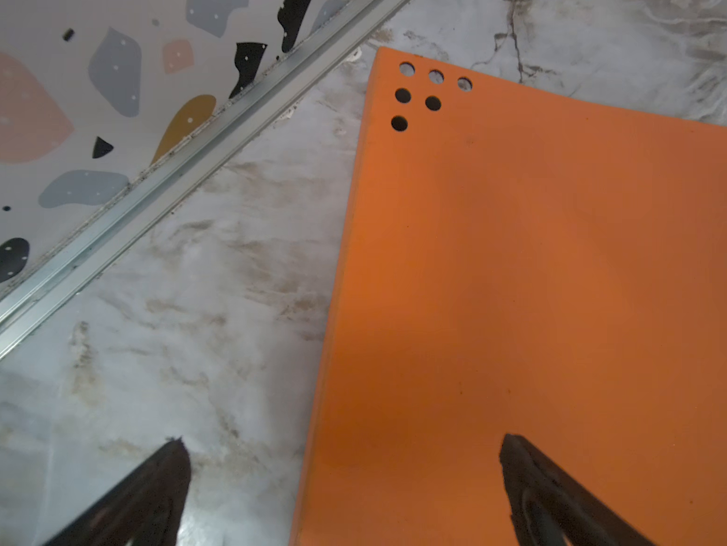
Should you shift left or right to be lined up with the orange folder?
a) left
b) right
b) right
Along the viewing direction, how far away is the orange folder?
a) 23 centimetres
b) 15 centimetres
b) 15 centimetres
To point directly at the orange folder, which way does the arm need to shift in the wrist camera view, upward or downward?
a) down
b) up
b) up
